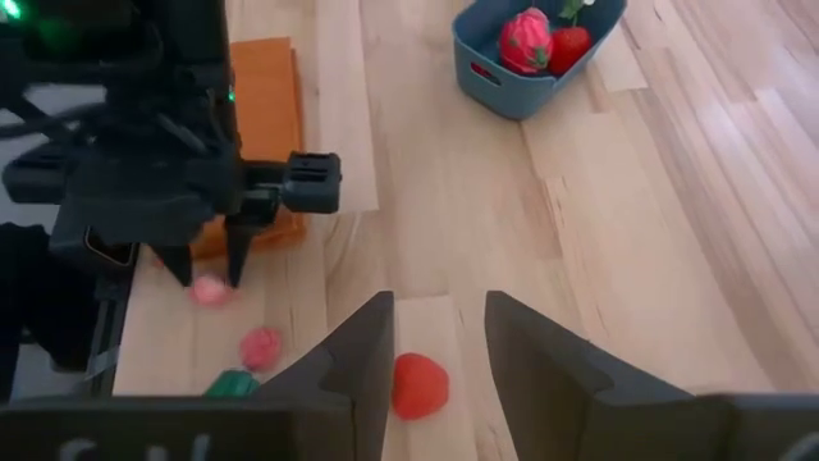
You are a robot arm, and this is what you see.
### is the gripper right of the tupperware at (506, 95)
no

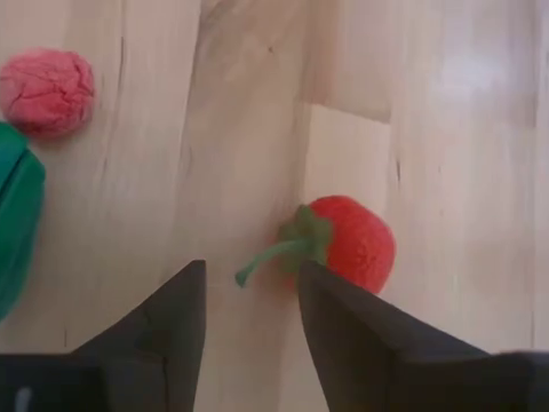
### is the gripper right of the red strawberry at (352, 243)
no

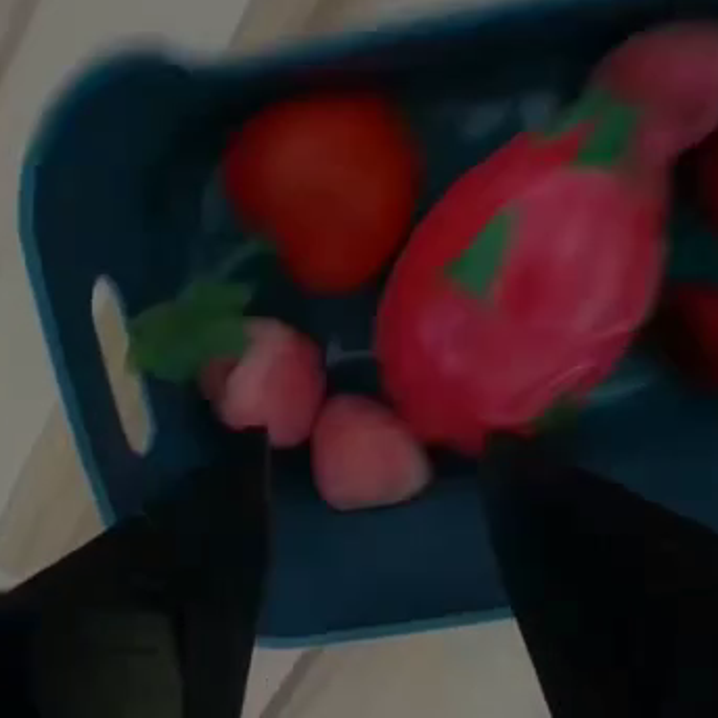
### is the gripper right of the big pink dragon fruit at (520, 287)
no

